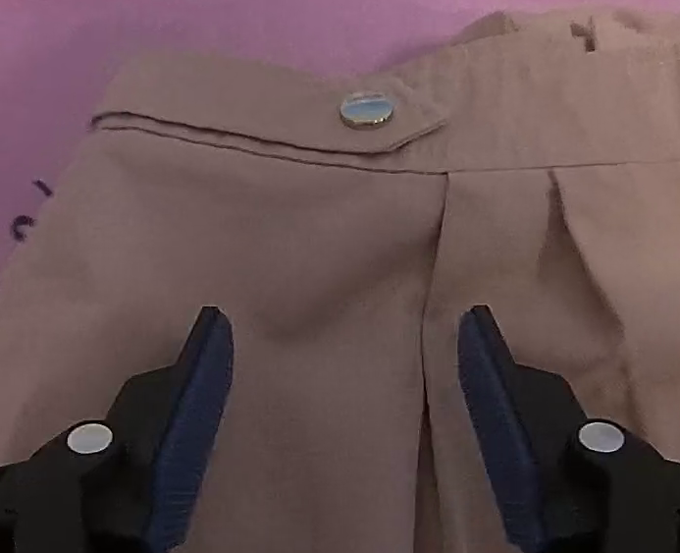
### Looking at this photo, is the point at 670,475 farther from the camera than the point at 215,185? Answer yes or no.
No.

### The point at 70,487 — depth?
0.070 m.

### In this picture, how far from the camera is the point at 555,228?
0.137 m.

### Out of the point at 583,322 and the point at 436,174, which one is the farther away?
The point at 436,174.

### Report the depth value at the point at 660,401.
0.113 m.

